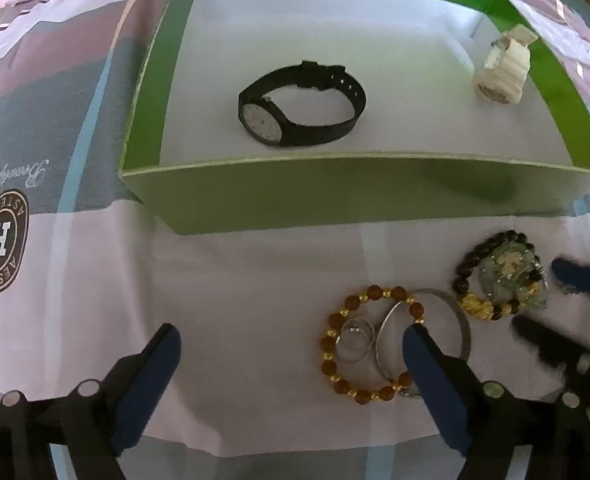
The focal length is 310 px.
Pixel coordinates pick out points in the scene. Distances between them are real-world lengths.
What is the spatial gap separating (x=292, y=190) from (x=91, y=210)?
0.135 m

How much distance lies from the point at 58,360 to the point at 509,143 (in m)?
0.355

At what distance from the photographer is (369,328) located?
15.4 cm

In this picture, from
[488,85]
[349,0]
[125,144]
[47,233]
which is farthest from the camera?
[349,0]

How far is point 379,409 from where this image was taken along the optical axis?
141mm

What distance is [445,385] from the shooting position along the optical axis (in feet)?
0.244

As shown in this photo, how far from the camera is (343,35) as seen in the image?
0.706 ft

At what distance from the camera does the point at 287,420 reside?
0.138 meters

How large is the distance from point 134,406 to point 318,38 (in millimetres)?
264

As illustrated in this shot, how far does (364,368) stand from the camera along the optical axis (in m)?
0.148

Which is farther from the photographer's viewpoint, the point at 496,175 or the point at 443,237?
the point at 443,237

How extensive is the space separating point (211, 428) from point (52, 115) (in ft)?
0.875

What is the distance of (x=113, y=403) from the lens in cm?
6.3

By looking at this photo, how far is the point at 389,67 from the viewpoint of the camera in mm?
206

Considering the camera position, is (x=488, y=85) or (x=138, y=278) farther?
(x=488, y=85)

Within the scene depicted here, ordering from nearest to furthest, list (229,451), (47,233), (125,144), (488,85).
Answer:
(125,144) → (229,451) → (47,233) → (488,85)

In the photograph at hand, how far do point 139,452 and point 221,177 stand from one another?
154 mm

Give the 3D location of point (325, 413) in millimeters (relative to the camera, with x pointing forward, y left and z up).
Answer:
(140, -16, -89)

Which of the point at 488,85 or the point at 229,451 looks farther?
the point at 488,85

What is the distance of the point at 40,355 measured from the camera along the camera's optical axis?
0.443 ft

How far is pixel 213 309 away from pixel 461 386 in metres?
0.121

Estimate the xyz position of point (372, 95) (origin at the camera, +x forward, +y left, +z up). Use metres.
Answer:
(0.196, -0.055, 0.102)

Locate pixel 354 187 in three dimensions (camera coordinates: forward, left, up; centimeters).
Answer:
(12.2, -2.4, 2.1)
